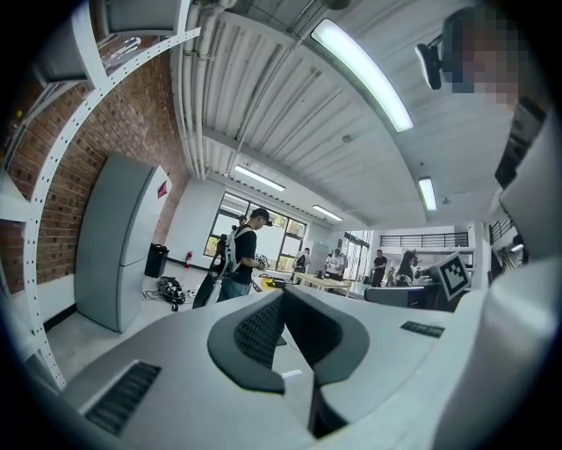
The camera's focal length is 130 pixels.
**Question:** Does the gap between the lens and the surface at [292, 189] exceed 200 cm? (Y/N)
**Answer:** Y

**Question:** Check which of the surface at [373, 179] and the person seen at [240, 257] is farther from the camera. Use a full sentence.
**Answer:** Comparing how far the surface at [373, 179] and the person seen at [240, 257] are from the camera, the farther is the surface at [373, 179].

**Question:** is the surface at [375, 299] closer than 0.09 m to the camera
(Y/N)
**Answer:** N

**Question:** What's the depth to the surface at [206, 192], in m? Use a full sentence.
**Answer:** Looking through the camera, the surface at [206, 192] is about 3.624 m away.

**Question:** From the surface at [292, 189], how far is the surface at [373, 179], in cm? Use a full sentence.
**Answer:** The vector from the surface at [292, 189] to the surface at [373, 179] has a length of 206.4 cm.

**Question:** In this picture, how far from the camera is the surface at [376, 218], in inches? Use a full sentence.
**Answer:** The distance from the camera to the surface at [376, 218] is 153.1 in.

